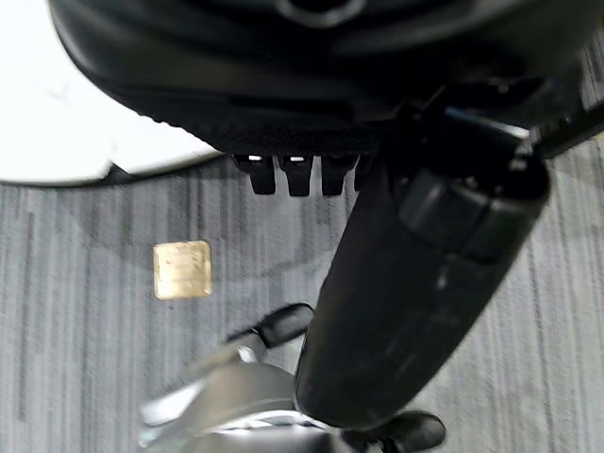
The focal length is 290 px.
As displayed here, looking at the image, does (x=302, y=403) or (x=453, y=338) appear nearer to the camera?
(x=453, y=338)

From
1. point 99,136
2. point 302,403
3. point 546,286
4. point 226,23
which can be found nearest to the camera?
point 226,23

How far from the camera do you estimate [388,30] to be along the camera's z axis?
40 millimetres

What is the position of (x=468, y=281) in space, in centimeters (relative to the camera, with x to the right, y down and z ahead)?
(2.8, 0.8, 5.3)

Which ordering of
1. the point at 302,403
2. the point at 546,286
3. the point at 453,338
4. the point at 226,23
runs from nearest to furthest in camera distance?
the point at 226,23, the point at 453,338, the point at 302,403, the point at 546,286

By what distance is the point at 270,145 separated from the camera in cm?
7.5

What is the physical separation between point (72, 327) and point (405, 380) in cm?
79.2

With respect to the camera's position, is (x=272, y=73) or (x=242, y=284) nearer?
(x=272, y=73)

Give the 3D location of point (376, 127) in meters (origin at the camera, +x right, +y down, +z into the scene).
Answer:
(0.013, -0.023, 0.061)

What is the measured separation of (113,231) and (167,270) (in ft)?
0.506

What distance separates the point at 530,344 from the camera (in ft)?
1.954

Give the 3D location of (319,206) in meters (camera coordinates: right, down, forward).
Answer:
(0.008, -0.070, 0.632)

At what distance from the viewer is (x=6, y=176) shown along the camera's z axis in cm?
25.6

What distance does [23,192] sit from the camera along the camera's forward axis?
2.152 ft

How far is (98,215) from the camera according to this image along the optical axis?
2.118ft

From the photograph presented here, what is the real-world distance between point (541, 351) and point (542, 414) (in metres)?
0.126

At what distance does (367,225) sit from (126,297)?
0.715 meters

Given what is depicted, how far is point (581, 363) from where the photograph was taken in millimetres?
587

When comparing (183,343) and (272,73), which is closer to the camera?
(272,73)

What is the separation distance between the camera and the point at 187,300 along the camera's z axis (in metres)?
0.619

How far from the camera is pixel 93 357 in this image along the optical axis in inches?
24.11

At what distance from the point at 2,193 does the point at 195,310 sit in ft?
1.770

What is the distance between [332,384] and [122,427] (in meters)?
0.748
